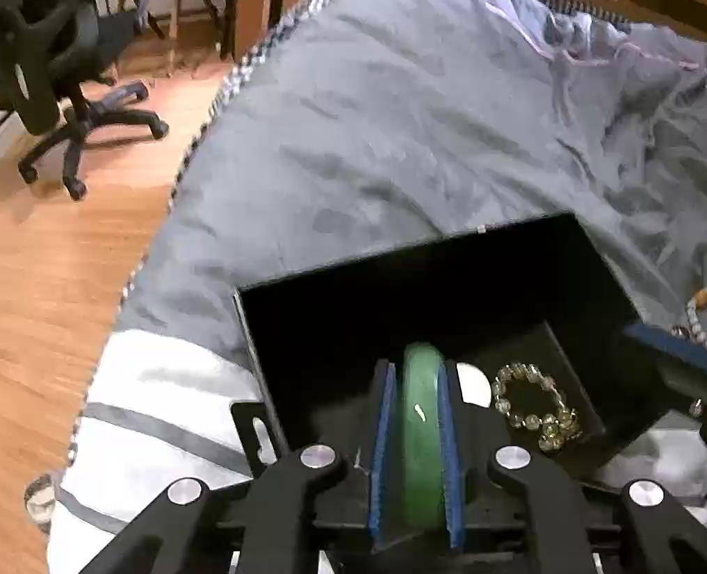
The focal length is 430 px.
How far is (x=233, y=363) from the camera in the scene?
0.199m

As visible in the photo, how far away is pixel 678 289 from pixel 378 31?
339 millimetres

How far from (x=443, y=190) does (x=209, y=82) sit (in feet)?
5.182

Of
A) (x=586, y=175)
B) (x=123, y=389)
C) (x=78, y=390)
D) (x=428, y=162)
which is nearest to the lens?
(x=123, y=389)

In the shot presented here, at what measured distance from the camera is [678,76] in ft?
1.317

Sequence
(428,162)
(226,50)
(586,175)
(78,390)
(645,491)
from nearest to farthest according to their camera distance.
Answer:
(645,491) → (428,162) → (586,175) → (78,390) → (226,50)

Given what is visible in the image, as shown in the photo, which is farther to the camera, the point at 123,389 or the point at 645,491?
the point at 123,389

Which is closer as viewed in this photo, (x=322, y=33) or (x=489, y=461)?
(x=489, y=461)

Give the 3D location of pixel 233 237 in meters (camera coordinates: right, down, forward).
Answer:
(-0.066, -0.027, 0.229)

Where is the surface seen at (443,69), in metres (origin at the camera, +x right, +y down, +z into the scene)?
(0.075, -0.194, 0.343)

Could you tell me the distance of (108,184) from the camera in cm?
116.2

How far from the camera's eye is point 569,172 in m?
0.320

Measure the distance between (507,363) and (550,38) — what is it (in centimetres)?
49.8

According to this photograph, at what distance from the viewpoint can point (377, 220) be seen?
25.4 cm

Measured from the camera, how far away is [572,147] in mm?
337

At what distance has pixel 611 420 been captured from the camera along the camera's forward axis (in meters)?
0.204

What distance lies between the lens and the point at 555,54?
45.8cm

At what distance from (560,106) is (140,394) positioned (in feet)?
1.439

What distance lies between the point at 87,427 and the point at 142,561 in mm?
153

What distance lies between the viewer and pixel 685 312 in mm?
243

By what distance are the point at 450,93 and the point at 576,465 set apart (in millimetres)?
293

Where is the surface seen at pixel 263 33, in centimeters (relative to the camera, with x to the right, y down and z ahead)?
(-15.0, -38.0, 56.3)

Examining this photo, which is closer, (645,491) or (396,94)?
(645,491)
